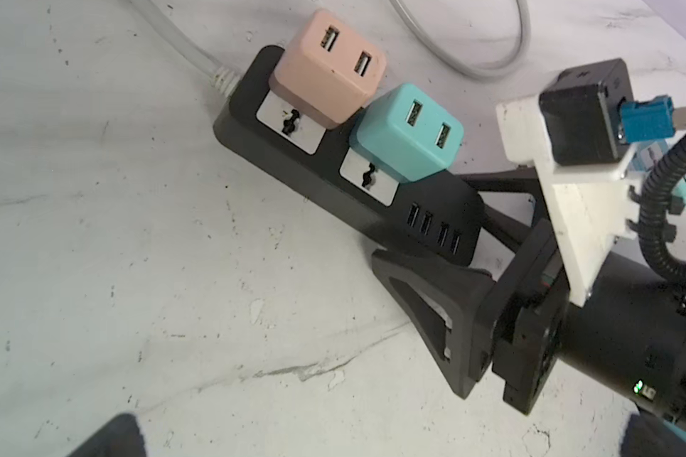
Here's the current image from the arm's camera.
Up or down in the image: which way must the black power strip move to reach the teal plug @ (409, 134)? up
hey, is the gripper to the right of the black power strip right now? Nope
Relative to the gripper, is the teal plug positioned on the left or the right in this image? right
